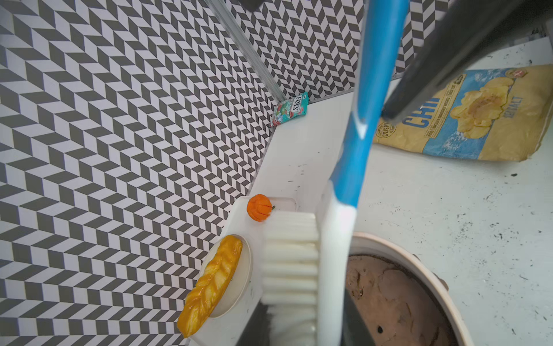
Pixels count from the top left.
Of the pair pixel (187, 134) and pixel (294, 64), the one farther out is pixel (294, 64).
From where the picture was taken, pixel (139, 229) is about eighteen inches away.
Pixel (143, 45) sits eighteen inches from the camera.
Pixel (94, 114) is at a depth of sixteen inches.
